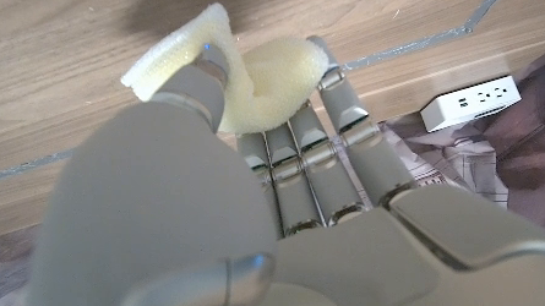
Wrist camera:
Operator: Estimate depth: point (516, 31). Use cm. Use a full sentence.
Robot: The camera is separated from point (516, 31) by 32.7 centimetres.
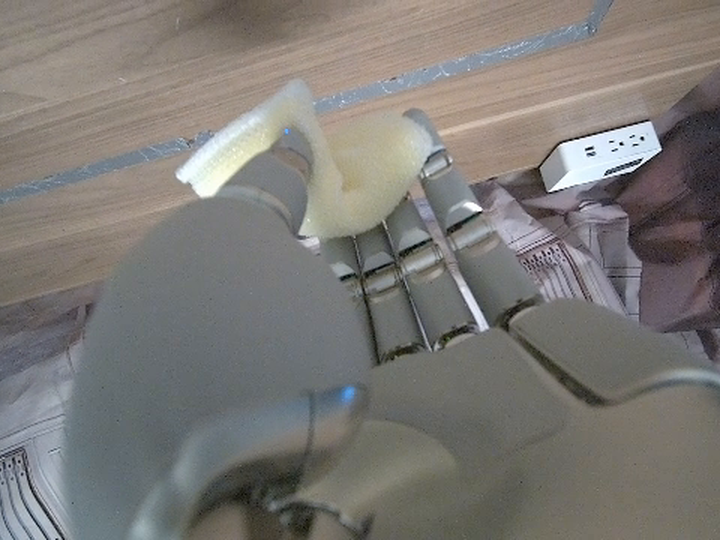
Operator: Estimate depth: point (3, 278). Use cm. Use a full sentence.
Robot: The camera is separated from point (3, 278) by 51.6 centimetres.
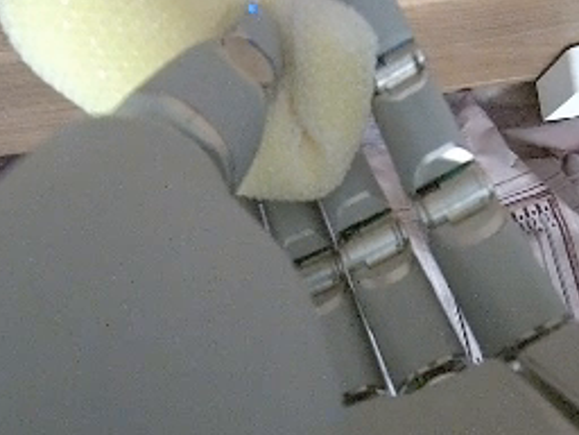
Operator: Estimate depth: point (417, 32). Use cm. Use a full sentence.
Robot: The camera is separated from point (417, 32) by 44.3 centimetres.
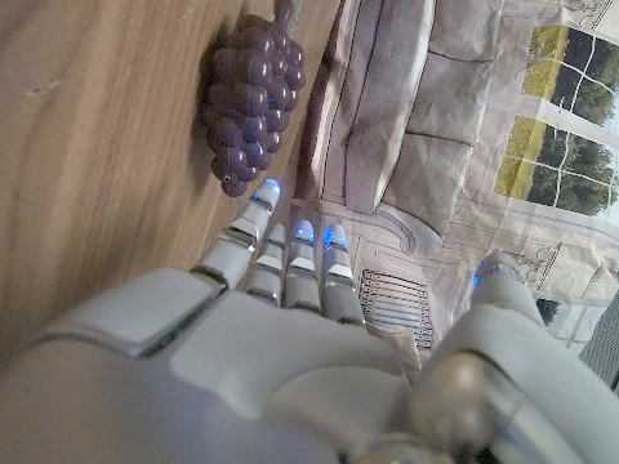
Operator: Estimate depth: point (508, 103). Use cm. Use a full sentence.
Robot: The camera is separated from point (508, 103) by 56.0 centimetres.
